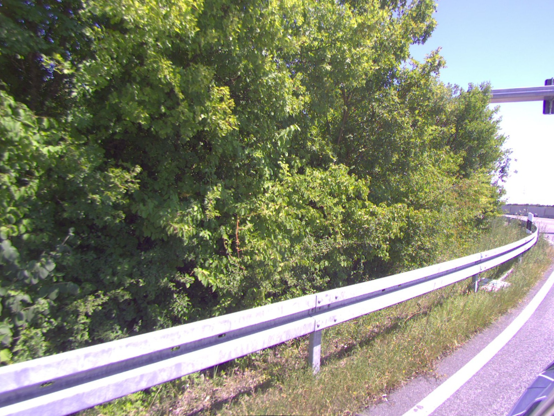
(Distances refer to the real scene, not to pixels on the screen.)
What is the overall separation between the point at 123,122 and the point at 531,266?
8147 mm

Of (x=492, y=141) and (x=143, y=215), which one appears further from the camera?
(x=492, y=141)

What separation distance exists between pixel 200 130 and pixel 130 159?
98 cm

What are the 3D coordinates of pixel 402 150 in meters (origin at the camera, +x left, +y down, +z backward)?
(-2.15, -0.95, -5.92)

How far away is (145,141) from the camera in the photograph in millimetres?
3383

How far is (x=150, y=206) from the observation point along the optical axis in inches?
113

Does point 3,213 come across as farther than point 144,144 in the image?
No

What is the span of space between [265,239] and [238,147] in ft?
3.36

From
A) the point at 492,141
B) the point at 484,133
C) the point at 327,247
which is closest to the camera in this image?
the point at 327,247

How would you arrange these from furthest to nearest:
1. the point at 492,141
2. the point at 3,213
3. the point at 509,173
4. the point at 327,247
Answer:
the point at 509,173
the point at 492,141
the point at 327,247
the point at 3,213

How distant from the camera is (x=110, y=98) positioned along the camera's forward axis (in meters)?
2.48

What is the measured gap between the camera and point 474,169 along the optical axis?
13692 mm

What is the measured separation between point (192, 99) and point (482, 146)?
1536cm

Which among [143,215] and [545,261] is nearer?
[143,215]

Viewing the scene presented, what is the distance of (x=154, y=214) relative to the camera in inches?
108

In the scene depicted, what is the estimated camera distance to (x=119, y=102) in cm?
289

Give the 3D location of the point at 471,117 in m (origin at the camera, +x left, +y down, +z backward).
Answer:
(-7.78, -3.49, -13.81)

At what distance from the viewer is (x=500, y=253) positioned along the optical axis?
6459 mm

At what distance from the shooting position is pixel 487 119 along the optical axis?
13.7 meters

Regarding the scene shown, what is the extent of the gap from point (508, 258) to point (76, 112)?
28.0 ft

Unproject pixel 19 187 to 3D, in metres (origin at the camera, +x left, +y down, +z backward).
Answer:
(1.76, -0.14, -2.33)

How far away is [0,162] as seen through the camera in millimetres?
2307

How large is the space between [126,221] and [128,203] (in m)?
0.21
